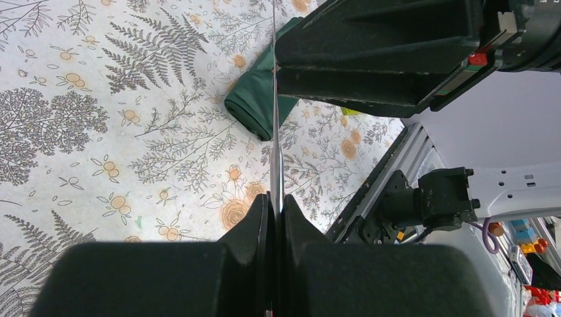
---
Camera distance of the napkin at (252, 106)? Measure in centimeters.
Approx. 37.8 centimetres.
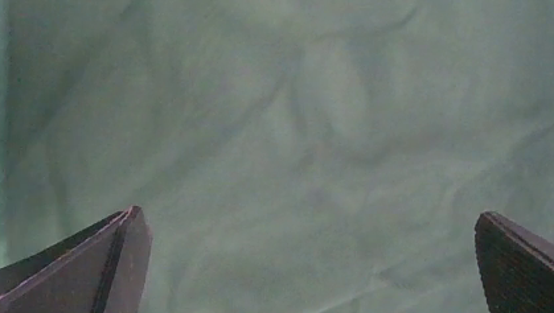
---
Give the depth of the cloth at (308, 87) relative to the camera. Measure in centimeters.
Approx. 22.7 centimetres.
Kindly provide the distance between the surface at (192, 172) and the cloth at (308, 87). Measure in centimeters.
Approx. 6.1 centimetres.
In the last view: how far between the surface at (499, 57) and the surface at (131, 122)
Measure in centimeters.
Approx. 24.7 centimetres.
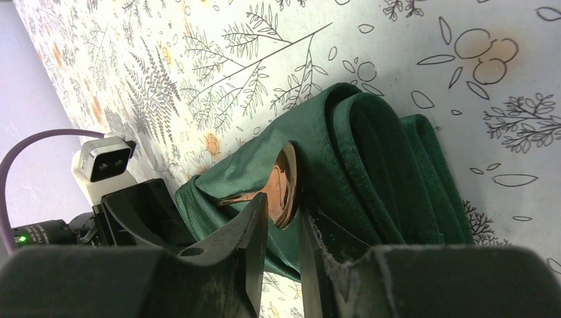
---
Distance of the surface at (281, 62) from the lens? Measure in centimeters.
Approx. 14.4 centimetres.
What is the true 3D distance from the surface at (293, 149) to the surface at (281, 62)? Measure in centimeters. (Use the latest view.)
Approx. 5.2 centimetres.
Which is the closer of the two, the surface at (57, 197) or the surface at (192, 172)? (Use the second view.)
The surface at (57, 197).
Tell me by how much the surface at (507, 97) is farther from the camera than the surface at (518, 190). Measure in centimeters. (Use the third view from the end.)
Approx. 23.6 centimetres.
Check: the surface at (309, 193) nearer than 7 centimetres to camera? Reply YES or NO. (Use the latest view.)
NO.
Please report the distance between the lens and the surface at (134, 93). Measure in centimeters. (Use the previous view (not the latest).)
Approx. 17.5 centimetres.
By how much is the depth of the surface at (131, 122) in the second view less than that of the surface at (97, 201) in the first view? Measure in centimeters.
8.5 centimetres.
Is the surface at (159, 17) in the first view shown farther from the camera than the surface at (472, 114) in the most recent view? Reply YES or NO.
YES.
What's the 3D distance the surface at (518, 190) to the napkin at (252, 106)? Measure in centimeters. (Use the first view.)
Approx. 36.4 centimetres.
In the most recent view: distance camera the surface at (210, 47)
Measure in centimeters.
Approx. 18.2 centimetres.
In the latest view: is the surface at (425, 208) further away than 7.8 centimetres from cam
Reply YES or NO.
YES.
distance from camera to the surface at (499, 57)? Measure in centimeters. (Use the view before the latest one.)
Approx. 33.7 centimetres.
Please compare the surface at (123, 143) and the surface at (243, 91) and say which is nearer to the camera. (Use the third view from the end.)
The surface at (123, 143).
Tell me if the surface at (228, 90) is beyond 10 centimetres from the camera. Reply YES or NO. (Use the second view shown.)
YES.
